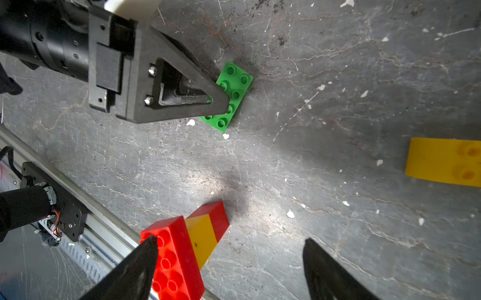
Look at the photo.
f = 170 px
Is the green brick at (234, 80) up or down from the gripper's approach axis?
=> up
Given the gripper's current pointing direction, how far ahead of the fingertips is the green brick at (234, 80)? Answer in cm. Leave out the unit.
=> 12.8
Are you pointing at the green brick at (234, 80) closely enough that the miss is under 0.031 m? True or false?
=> False.
